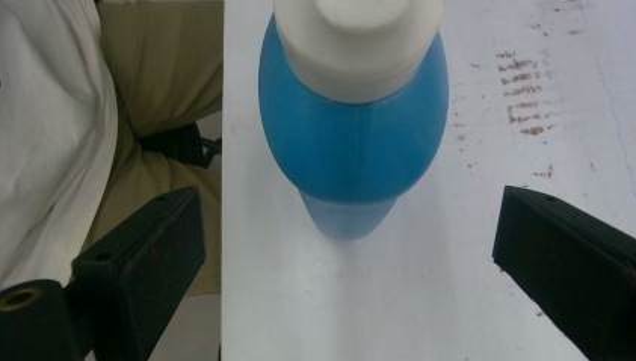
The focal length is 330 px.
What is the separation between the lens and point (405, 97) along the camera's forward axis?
0.244ft

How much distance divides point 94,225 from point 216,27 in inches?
11.05

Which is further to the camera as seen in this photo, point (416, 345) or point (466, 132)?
point (466, 132)

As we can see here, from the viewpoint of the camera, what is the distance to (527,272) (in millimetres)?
84

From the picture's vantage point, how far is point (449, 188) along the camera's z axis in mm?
242

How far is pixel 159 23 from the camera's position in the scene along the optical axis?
406 millimetres

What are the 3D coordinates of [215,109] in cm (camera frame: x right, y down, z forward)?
(-14.9, -10.3, 47.5)

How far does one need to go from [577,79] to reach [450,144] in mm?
115

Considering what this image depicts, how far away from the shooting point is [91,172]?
0.355 metres

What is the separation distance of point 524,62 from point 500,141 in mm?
71

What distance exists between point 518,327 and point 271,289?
0.558 ft

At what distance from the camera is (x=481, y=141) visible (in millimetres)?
249

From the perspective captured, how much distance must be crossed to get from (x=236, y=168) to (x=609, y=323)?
23.0cm

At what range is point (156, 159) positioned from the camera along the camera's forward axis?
0.411 m

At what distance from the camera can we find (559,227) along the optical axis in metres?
0.073

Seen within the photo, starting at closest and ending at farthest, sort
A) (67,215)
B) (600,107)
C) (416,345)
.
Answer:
(416,345)
(600,107)
(67,215)

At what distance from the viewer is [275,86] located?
8.1 centimetres

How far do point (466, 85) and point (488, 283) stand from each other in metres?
0.150

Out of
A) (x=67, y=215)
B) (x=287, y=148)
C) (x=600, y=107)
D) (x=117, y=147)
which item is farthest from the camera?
(x=117, y=147)

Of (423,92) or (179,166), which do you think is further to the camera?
(179,166)

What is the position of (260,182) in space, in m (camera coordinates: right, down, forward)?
(-0.044, 0.001, 0.252)

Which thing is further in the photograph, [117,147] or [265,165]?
[117,147]

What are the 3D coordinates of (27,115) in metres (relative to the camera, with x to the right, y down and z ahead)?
(-0.270, -0.060, 0.304)
